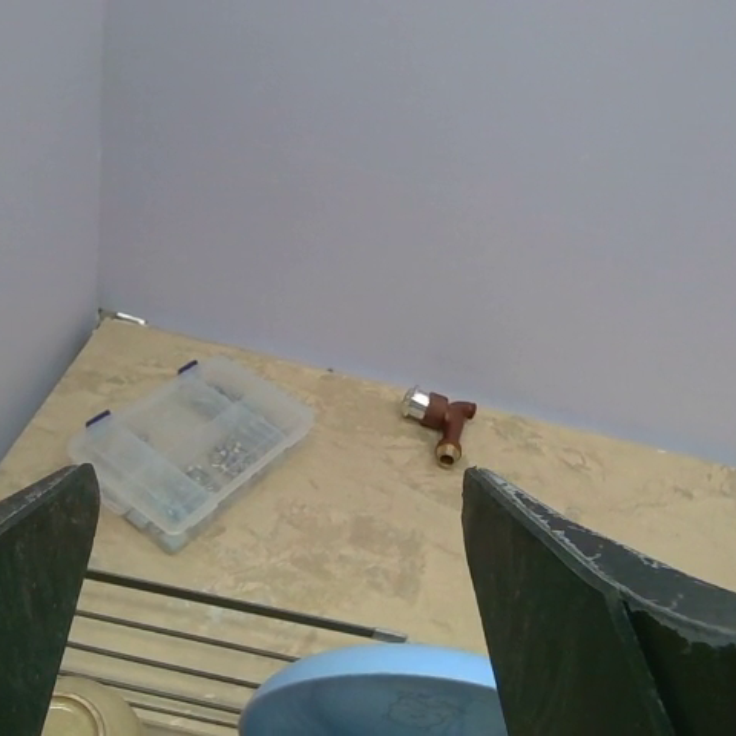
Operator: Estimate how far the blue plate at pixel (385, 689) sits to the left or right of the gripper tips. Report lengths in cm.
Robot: right: 4.2 cm
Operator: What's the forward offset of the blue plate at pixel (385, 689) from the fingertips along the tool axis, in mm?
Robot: 14 mm
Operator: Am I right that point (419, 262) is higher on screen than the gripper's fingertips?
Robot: yes
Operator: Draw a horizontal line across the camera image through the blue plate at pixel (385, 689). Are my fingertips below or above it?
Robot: above
